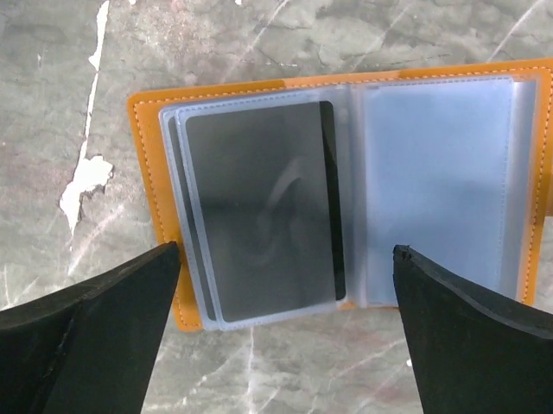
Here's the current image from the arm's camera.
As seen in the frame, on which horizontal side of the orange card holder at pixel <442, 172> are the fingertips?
Left.
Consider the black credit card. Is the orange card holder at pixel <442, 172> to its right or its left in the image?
Right.
